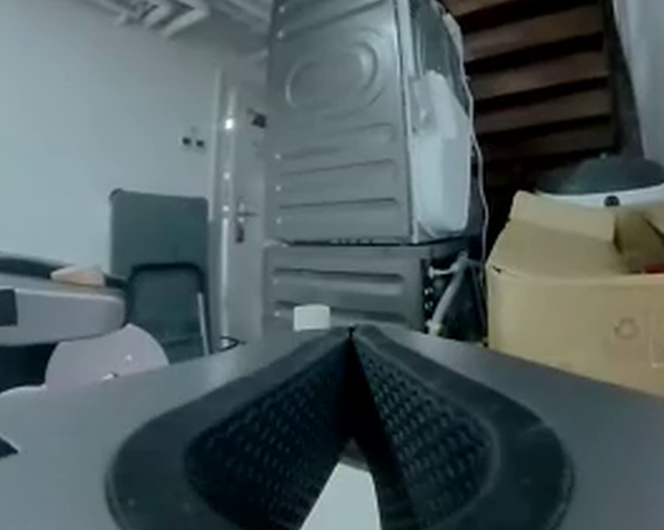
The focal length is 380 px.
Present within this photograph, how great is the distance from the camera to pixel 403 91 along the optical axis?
82.6 cm

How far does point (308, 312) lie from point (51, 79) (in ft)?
6.567

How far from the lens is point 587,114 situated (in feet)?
5.546

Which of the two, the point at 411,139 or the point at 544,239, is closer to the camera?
the point at 544,239

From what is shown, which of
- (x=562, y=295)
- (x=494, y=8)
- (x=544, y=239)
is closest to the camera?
(x=562, y=295)

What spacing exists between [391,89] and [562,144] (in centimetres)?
169.8

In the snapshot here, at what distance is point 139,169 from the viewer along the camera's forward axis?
6.831 ft

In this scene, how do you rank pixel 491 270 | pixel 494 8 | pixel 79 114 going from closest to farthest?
pixel 491 270 < pixel 494 8 < pixel 79 114

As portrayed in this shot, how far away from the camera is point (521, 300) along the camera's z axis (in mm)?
492

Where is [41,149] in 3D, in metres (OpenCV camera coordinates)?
(-1.501, -0.479, 1.663)

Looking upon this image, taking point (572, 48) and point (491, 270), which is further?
point (572, 48)

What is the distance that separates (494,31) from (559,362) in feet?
5.692

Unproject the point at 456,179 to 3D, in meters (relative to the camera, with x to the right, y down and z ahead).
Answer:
(0.326, -0.213, 0.948)

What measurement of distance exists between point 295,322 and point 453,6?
161.7cm

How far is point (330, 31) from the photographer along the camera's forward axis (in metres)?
0.914

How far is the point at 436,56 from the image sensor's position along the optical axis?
94.1cm

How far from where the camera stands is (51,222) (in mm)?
1763

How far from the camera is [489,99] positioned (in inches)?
73.50

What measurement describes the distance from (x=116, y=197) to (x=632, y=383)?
215.9cm

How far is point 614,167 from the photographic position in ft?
3.480

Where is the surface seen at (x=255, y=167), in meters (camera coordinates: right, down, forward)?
(-0.561, -0.679, 2.659)

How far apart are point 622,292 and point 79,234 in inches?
87.98

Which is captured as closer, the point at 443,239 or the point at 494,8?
the point at 443,239
